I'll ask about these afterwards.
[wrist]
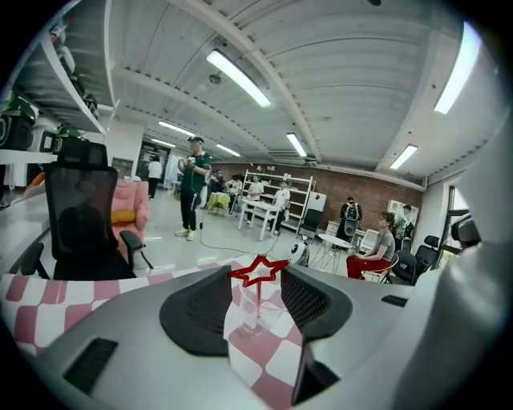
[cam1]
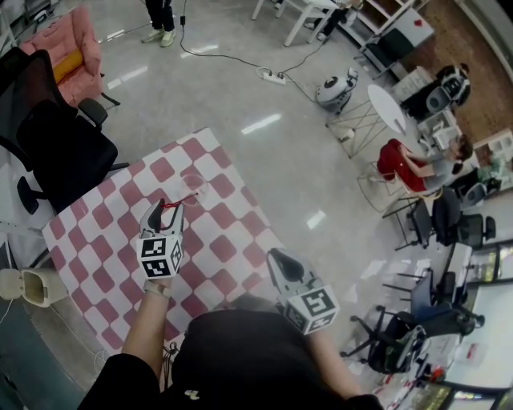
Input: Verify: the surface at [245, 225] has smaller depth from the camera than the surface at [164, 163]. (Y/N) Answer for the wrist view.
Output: Y
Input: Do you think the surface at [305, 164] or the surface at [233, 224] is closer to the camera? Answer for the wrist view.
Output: the surface at [233, 224]
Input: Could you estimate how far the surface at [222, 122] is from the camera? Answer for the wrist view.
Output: 2.97 metres
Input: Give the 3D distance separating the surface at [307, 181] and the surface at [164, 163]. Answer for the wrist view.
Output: 6.27 metres
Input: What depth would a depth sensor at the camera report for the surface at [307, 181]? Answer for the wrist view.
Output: 4.01 metres
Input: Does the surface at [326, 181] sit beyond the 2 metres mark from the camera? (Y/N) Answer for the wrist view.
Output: Y
